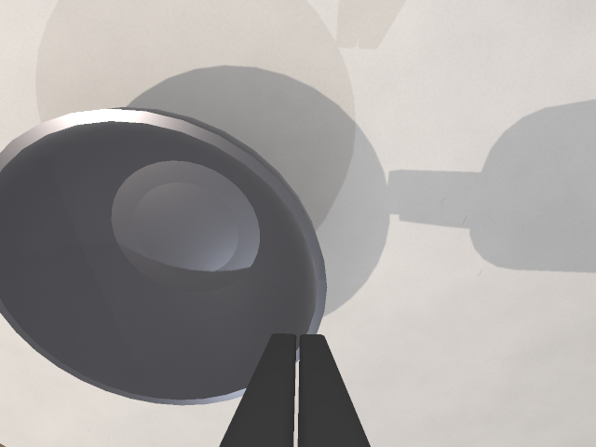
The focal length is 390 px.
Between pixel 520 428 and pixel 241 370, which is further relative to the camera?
pixel 520 428

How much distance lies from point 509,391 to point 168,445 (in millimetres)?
185

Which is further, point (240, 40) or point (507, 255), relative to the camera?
point (507, 255)

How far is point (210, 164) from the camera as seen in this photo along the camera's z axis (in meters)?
0.138

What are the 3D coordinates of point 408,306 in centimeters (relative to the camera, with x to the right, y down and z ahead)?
(4.8, 3.6, 17.1)

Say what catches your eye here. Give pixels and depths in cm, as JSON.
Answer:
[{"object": "bowl", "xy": [153, 253], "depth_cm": 15.9}]

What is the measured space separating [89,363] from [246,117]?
10.7cm

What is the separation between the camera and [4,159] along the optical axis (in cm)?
10.4

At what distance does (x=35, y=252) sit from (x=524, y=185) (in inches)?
6.92

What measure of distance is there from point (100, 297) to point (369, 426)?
0.149 metres

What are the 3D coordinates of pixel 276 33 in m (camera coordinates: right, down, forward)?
(-0.007, -0.060, 0.124)

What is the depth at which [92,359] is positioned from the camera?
5.77 inches

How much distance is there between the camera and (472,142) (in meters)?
0.137

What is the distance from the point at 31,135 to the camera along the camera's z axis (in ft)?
0.331

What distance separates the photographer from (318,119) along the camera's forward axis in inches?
5.34

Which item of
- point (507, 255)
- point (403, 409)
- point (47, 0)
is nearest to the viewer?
point (47, 0)

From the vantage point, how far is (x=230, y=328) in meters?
0.160

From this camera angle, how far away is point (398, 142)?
0.138 meters
